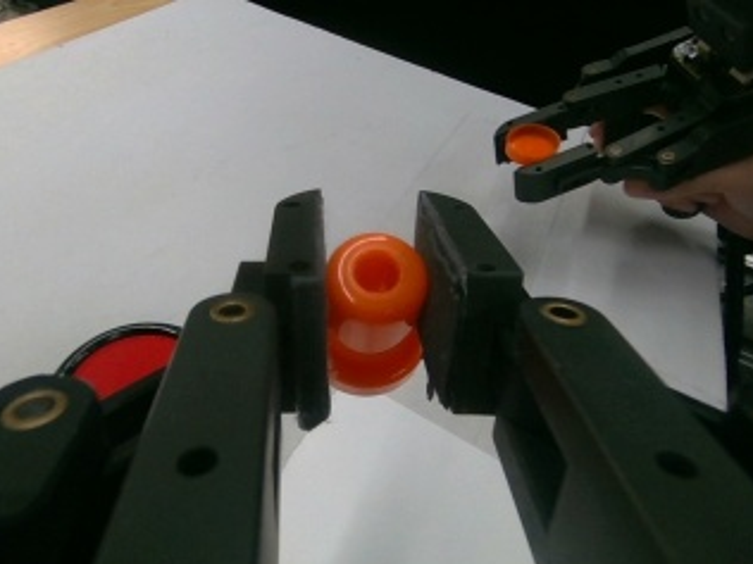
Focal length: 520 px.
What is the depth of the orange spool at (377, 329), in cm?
10.5
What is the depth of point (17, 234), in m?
0.258
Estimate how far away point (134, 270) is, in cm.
25.4
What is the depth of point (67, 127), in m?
0.325
